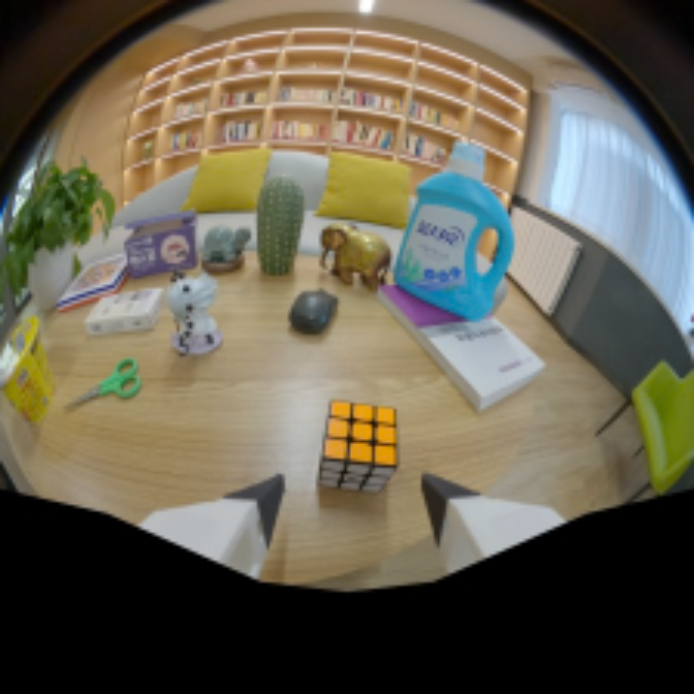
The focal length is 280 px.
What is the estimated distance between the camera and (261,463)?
211 mm

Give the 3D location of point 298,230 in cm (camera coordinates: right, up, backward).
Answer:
(-8.3, 20.3, -42.9)

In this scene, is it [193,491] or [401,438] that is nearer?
[193,491]

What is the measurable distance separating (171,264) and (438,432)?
21.57 inches

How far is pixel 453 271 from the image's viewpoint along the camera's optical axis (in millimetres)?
380

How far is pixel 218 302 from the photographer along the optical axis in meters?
0.384

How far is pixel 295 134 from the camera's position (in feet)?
5.989

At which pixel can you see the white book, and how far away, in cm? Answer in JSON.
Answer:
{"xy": [484, 364], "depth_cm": 32.9}

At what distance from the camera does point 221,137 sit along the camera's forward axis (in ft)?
5.699

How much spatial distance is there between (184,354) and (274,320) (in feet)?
0.450

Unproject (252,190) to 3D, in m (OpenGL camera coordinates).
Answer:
(-0.431, 0.722, -1.026)

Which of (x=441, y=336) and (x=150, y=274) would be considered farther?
(x=150, y=274)

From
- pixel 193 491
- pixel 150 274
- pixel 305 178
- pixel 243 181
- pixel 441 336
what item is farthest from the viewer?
pixel 305 178

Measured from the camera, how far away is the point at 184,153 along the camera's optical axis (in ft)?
5.469

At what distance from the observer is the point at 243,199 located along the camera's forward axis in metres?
1.026

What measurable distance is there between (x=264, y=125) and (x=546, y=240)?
8.146 feet

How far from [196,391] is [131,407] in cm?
8.4

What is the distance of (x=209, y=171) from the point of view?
977 millimetres

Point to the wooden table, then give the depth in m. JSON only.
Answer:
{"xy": [233, 435], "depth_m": 0.225}
